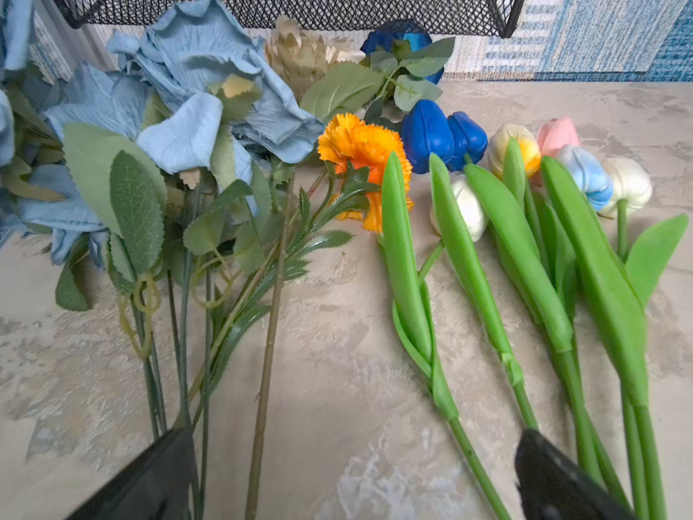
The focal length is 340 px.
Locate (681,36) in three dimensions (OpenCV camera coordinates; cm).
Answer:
(37.3, -23.1, 36.5)

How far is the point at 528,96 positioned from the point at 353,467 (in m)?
0.358

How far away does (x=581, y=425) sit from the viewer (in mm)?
148

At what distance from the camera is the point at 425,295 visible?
0.183 m

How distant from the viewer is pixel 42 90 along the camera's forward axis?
0.504 feet

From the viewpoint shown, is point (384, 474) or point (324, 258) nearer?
point (384, 474)

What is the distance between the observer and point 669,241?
20.3 centimetres

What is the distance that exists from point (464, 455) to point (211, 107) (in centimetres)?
18.6

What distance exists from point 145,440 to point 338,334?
10.2cm

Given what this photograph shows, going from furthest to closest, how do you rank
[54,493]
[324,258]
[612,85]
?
[612,85]
[324,258]
[54,493]

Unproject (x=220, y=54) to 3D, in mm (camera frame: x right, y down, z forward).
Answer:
(-58, -88, 155)

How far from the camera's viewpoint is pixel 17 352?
187 mm

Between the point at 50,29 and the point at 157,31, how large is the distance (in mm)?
301

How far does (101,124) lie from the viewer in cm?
17.0

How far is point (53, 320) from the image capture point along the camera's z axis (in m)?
0.198

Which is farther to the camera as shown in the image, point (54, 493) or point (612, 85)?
point (612, 85)

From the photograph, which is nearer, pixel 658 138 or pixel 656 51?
pixel 658 138

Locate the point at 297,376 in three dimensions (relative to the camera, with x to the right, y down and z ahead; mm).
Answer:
(-26, 56, 176)

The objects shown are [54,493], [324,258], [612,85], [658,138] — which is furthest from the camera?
[612,85]

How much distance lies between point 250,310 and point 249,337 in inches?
0.56

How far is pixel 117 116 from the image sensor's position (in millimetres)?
175

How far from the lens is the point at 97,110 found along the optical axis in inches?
6.70
